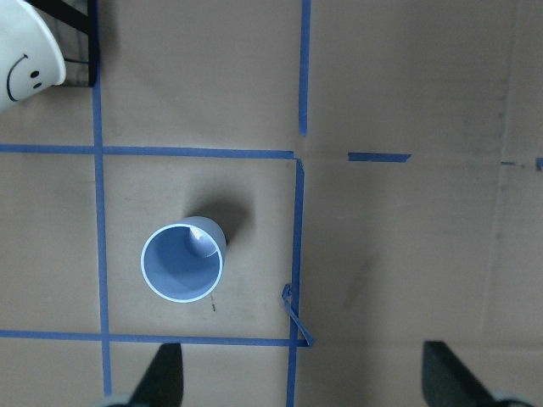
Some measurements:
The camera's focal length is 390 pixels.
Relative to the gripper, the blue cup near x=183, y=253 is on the left.
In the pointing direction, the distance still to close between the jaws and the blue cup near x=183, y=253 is 31 centimetres.
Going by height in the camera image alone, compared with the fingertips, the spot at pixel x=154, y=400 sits lower.
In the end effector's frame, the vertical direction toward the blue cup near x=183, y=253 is down.
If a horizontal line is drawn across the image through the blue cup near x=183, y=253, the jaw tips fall below it.
